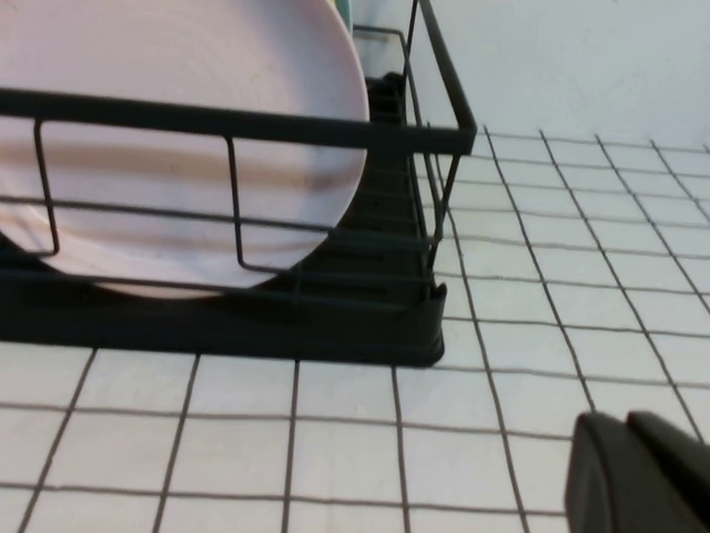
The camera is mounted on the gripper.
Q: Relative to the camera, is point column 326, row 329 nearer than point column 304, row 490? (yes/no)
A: No
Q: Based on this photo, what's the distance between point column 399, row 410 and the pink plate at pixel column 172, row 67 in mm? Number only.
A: 203
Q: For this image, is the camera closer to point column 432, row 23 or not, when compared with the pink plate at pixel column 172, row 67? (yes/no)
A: No
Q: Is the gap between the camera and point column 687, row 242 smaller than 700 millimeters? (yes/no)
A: Yes
